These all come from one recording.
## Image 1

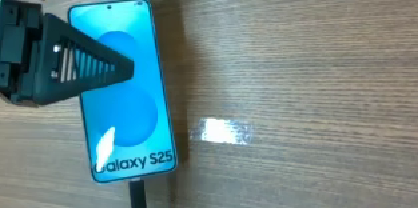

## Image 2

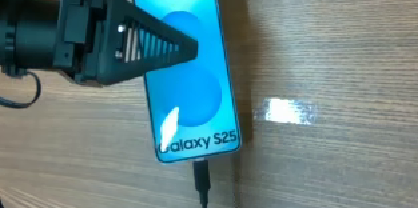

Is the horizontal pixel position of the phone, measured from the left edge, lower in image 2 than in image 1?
No
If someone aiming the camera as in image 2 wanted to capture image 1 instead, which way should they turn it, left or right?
Right
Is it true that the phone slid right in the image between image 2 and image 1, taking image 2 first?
No
